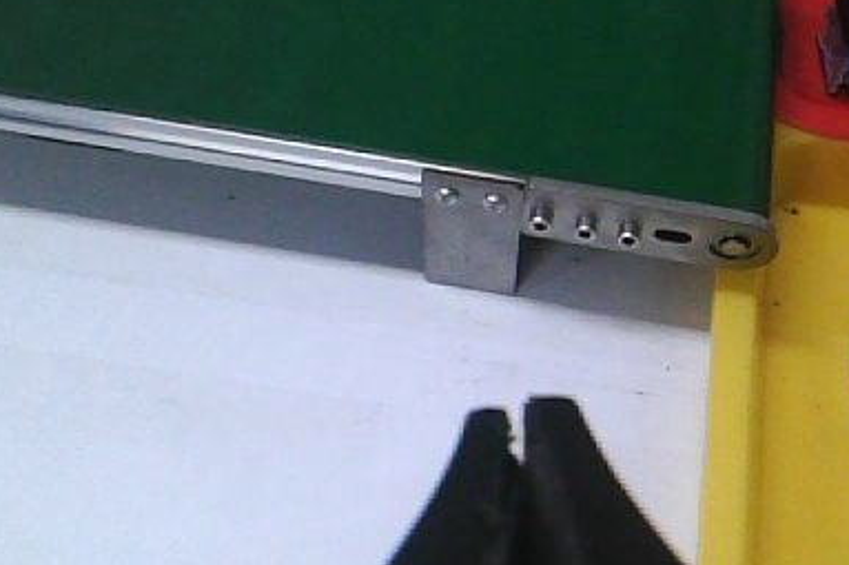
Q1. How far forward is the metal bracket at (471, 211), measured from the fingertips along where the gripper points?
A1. Approximately 23.4 cm.

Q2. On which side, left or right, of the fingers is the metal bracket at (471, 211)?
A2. Left.

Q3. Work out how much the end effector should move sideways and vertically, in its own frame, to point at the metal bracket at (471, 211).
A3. Left: 1.8 cm / down: 6.0 cm.

